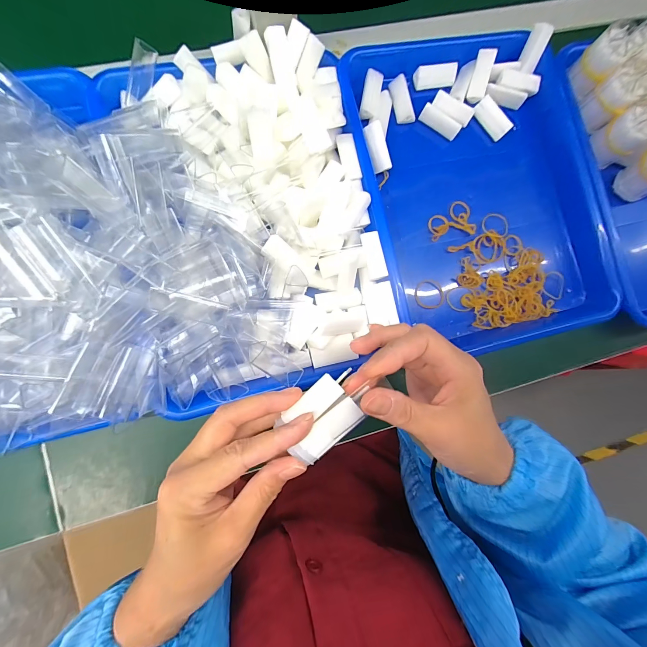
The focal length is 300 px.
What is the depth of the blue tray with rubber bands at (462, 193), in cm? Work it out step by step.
Edges: (441, 39), (520, 343)
Actual span ~ 34.3 cm
Span in the image = sqrt((520 - 441)**2 + (343 - 39)**2) = 314 px
Distance = focal length * actual span / span in the image = 300 * 34.3 / 314 = 32.8 cm
